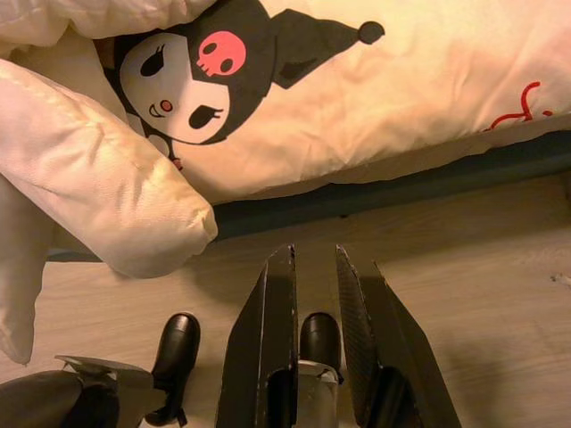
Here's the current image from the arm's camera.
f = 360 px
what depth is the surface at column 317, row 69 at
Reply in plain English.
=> That's 0.291 m.
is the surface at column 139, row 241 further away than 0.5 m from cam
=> no
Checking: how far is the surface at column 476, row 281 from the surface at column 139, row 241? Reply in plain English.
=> My estimate is 0.683 m.
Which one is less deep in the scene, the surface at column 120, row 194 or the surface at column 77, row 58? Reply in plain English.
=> Should be the surface at column 120, row 194.
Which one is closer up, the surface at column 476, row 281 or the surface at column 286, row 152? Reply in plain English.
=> The nearer one is the surface at column 286, row 152.
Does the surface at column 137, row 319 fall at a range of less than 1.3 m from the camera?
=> yes
